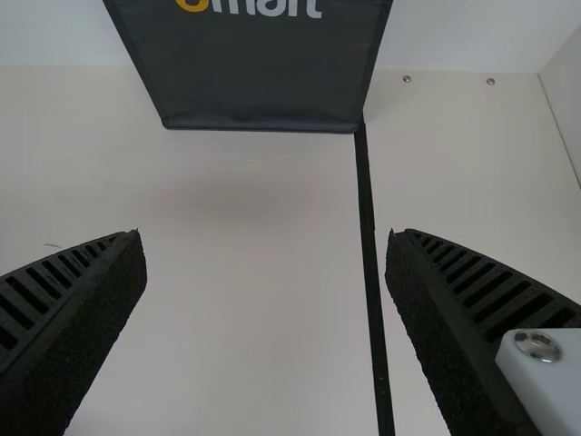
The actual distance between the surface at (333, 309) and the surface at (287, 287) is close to 6.2 centimeters.
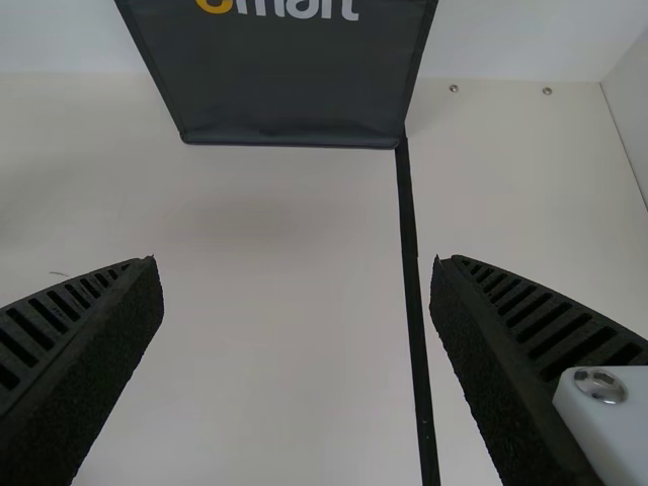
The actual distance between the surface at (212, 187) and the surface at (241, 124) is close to 9.0 centimeters.
